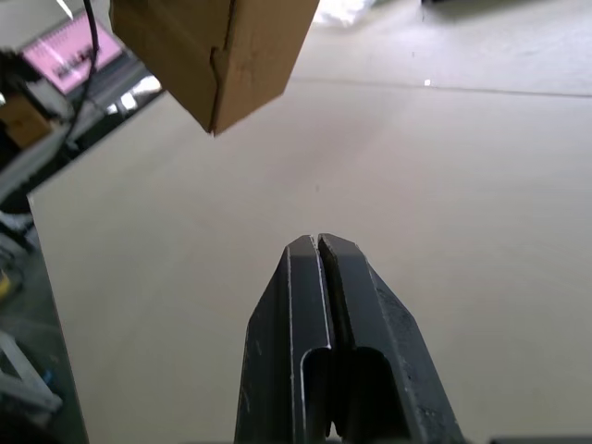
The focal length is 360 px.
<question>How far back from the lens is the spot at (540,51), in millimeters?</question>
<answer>306 millimeters.</answer>
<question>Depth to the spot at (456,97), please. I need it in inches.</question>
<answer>12.6 inches.</answer>
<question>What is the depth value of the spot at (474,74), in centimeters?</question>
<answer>33.3 centimeters.</answer>
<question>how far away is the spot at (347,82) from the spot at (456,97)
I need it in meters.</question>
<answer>0.171 meters.</answer>
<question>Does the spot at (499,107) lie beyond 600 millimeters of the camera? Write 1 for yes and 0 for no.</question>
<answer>0</answer>
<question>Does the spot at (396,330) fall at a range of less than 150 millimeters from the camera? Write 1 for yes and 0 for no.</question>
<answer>1</answer>
